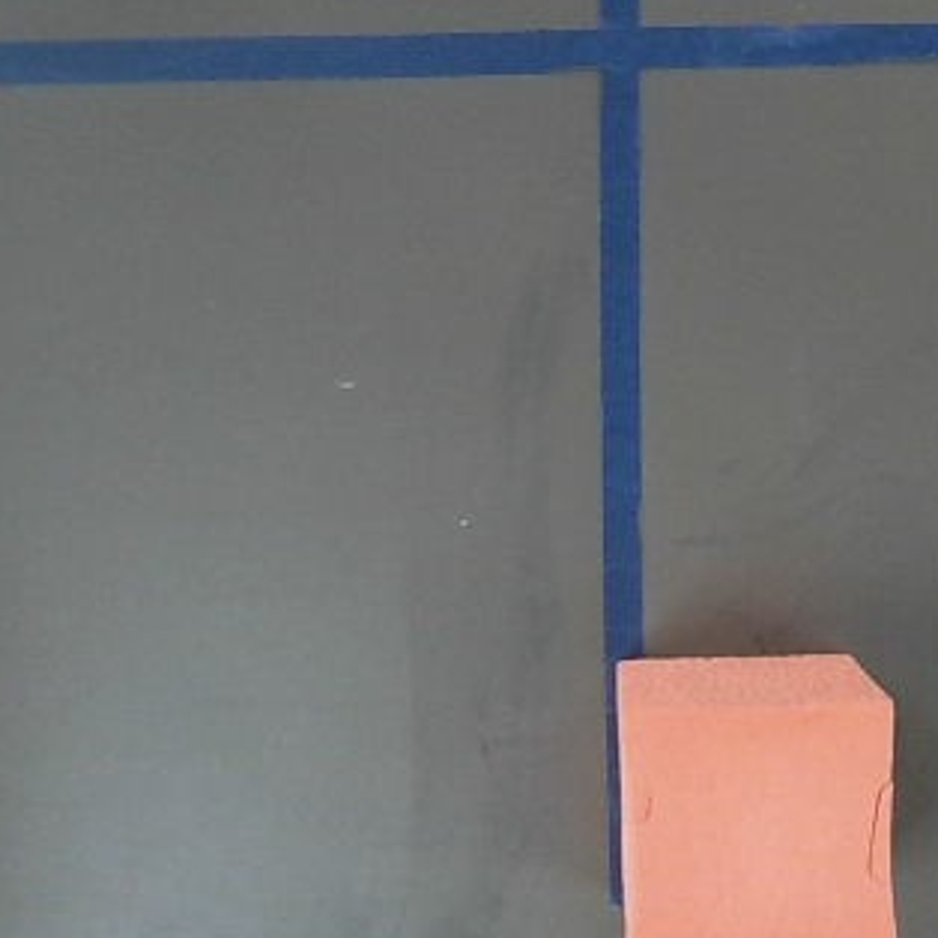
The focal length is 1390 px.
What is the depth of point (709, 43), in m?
0.331
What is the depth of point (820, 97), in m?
0.334
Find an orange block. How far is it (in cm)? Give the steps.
Pixel: (754, 757)
Opposite edges: (622, 825), (888, 818)
Size in pixels = sqrt((888 - 622)^2 + (825 - 818)^2) = 266 px
Actual size ≈ 5.7 cm
Distance from the camera = focal length * actual size / size in pixels = 1390 * 5.7 / 266 = 29.8 cm
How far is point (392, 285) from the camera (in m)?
0.340
